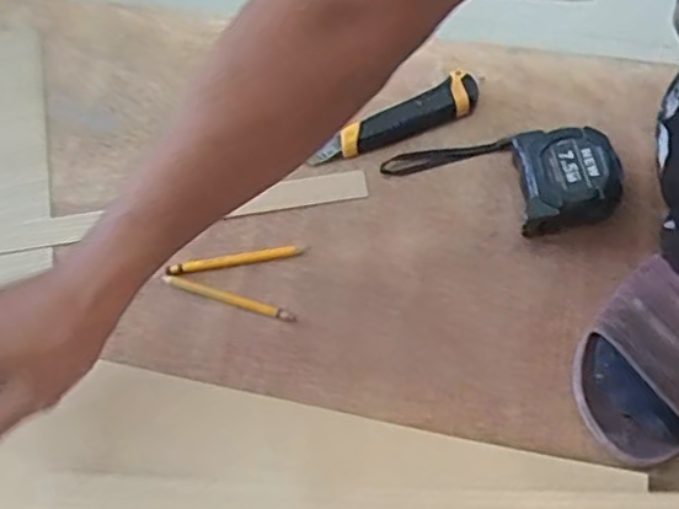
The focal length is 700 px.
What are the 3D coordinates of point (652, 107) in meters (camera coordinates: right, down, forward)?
(0.278, -0.131, 0.608)

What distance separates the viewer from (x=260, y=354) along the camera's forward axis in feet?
1.751

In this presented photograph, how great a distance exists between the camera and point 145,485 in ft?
1.598

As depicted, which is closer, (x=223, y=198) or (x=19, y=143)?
(x=223, y=198)

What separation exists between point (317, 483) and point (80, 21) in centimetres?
51.3

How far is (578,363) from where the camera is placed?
0.499 m

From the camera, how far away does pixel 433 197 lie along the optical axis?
587 mm

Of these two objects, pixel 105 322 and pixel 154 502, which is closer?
pixel 105 322

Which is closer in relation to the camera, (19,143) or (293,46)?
(293,46)

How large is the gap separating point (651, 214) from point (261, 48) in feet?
1.187

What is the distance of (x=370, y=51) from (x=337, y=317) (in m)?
0.236

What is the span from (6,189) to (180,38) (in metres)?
0.219

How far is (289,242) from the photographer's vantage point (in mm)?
574

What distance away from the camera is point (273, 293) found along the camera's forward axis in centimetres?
55.5

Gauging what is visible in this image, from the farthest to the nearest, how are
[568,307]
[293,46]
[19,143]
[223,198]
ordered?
1. [19,143]
2. [568,307]
3. [223,198]
4. [293,46]

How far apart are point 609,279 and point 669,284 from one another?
5.8 centimetres

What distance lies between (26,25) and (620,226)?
0.598 m

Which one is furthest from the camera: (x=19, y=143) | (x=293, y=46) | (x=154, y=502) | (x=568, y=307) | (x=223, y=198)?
(x=19, y=143)

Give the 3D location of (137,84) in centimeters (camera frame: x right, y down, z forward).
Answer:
(-19.1, -16.1, 66.5)

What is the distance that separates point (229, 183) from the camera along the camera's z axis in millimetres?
389

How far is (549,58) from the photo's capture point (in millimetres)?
636

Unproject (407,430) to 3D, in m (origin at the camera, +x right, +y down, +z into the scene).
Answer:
(0.049, 0.127, 0.497)

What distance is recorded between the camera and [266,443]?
0.499 metres
